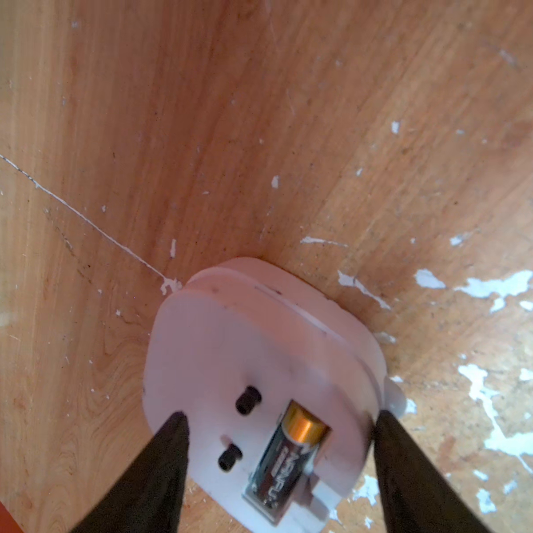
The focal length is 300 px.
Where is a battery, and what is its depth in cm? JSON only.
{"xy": [280, 471], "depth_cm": 10.0}
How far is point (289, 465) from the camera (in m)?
0.10
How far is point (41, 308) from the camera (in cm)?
22.1
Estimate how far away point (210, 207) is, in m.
0.13
